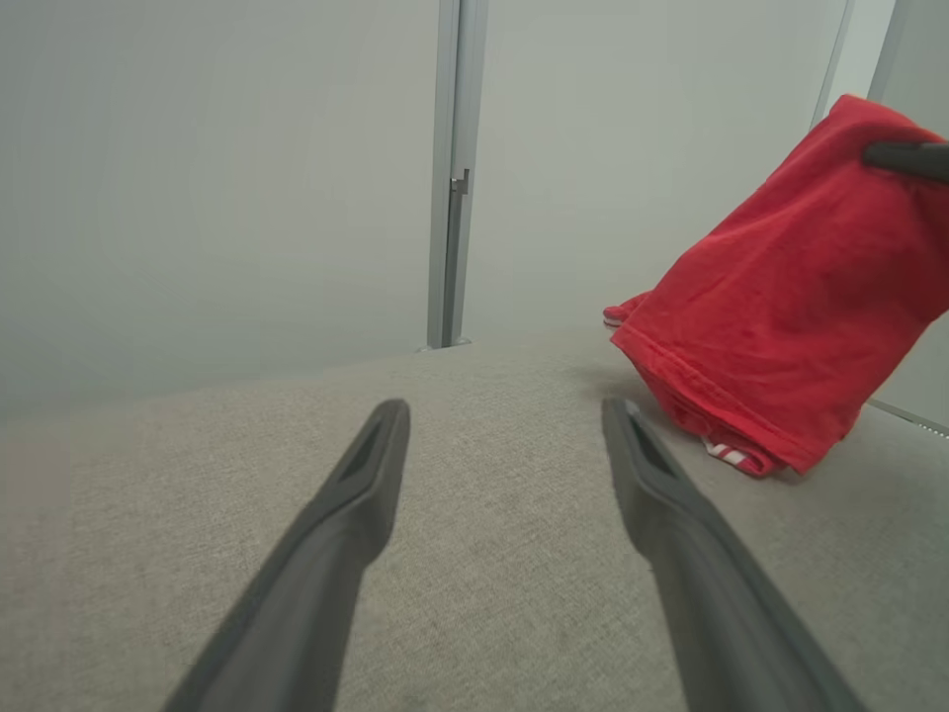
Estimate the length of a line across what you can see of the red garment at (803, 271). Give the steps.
Physical span ≈ 13.4 cm
Opposite edges: (740, 205), (895, 366)
Apparent span = √((895 - 740)² + (366 - 205)²) = 223 px
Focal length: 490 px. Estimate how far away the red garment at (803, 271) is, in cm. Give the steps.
Depth = focal length × physical span / apparent span = 490 × 13.4 / 223 = 29.4 cm
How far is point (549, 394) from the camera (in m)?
0.351
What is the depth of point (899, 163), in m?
0.254
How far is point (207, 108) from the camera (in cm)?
48.1
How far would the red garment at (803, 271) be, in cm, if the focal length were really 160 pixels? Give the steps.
Depth = focal length × physical span / apparent span = 160 × 13.4 / 223 = 9.6 cm
